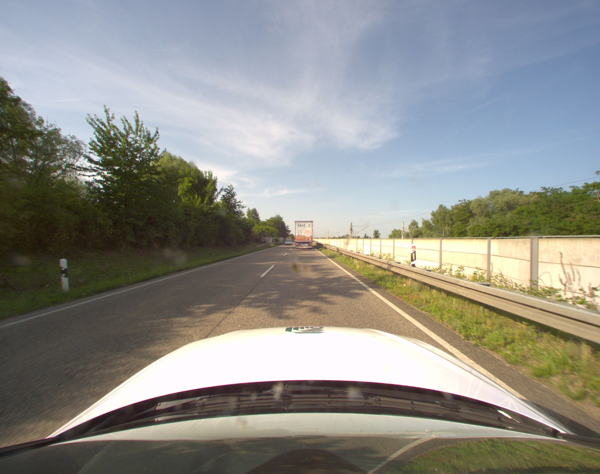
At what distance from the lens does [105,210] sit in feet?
44.0

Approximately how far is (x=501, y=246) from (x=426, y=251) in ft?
29.1

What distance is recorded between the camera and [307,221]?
32.6 metres

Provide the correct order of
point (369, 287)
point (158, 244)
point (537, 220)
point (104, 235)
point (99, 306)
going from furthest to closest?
point (537, 220)
point (158, 244)
point (104, 235)
point (369, 287)
point (99, 306)

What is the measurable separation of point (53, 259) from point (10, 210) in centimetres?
234

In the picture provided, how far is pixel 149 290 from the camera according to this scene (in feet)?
23.5

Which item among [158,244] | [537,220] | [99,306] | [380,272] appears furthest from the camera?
[537,220]

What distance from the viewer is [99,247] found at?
13.0 meters

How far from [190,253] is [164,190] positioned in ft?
21.1

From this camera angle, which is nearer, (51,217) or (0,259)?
(0,259)

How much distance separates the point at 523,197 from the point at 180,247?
216 feet

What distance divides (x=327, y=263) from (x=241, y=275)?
6.09 m

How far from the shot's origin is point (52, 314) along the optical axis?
4.87m

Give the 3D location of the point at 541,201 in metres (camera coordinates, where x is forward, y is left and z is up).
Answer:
(43.66, -45.37, 6.55)

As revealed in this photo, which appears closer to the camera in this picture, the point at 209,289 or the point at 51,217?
the point at 209,289

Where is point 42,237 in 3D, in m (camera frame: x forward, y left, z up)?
(10.09, 11.07, -0.03)

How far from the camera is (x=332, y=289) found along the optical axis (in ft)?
23.1

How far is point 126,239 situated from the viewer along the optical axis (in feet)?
50.4

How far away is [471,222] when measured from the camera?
5741cm

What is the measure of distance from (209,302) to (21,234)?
326 inches

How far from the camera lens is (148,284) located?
8127 mm

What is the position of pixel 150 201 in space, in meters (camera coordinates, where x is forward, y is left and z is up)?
(15.22, 9.73, 2.24)

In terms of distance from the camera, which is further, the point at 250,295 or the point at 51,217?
the point at 51,217
